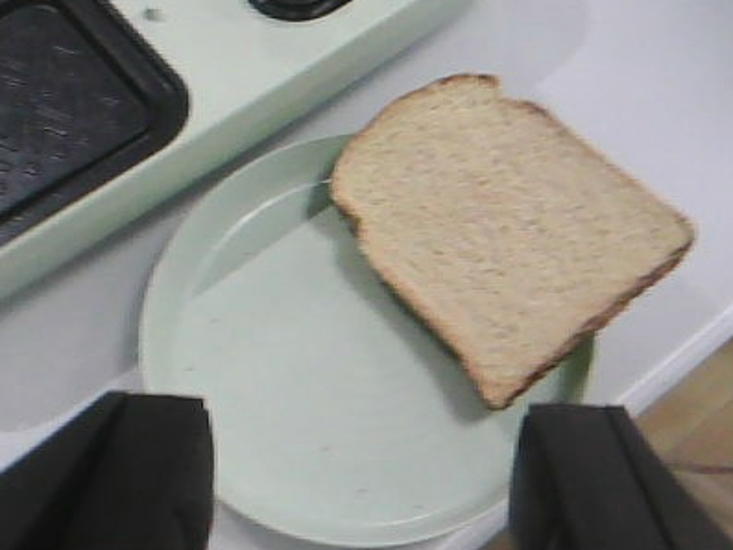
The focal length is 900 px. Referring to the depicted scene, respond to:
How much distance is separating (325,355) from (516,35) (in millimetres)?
206

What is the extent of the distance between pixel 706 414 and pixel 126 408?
1.204m

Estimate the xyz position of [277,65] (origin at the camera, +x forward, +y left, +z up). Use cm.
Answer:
(38.3, 3.8, 8.9)

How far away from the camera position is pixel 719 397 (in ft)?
3.978

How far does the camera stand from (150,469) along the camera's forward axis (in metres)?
0.098

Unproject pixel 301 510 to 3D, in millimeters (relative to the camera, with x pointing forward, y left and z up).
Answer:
(346, 24, -89)

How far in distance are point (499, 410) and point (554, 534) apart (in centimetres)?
26.1

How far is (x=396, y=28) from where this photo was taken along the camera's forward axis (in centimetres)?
41.0

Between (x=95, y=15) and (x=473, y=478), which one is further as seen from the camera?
(x=95, y=15)

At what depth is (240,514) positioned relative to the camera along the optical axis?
1.100 feet

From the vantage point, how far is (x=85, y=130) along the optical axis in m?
0.368

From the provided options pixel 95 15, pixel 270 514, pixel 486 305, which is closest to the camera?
pixel 270 514

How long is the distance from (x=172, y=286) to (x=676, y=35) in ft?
0.946

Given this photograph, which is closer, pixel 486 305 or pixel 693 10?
pixel 486 305

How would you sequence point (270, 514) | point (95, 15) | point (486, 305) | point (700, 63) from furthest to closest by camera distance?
point (700, 63), point (95, 15), point (486, 305), point (270, 514)

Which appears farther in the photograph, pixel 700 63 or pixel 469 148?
pixel 700 63

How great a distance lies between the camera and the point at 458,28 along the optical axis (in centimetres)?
47.4

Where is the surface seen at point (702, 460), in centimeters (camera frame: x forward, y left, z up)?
(117.5, -43.3, -23.9)

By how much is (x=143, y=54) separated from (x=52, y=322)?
12.0 cm

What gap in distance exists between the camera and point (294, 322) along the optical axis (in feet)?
1.271

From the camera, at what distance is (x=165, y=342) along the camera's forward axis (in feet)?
1.220

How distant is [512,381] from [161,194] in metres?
0.164

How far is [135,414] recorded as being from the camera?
10.9 centimetres
